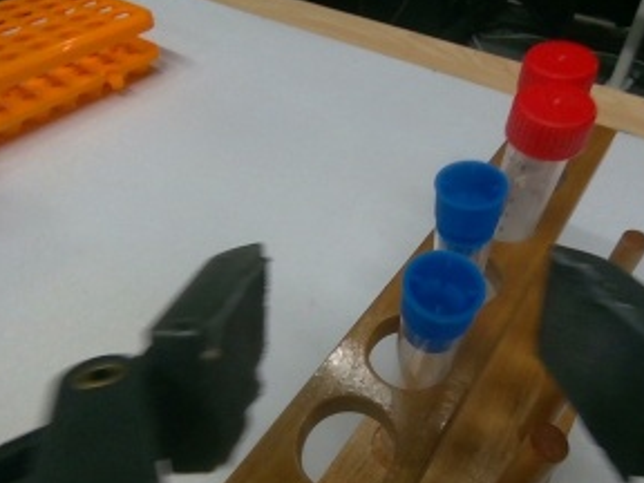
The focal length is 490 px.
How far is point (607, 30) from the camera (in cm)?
184.9
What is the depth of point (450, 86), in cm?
38.9
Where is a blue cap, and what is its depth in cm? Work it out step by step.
Pixel: (443, 282)
Endpoints: (416, 342), (459, 256)
Size in the image = √((459 - 416)² + (342 - 256)²) = 96 px
Actual size ≈ 2.0 cm
Depth = focal length × actual size / size in the image = 490 × 2.0 / 96 = 10.2 cm
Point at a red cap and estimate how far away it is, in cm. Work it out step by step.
Pixel: (551, 119)
Endpoints: (513, 109), (590, 134)
Size in the image = √((590 - 513)² + (134 - 109)²) = 81 px
Actual size ≈ 2.0 cm
Depth = focal length × actual size / size in the image = 490 × 2.0 / 81 = 12.1 cm
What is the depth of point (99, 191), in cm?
30.7
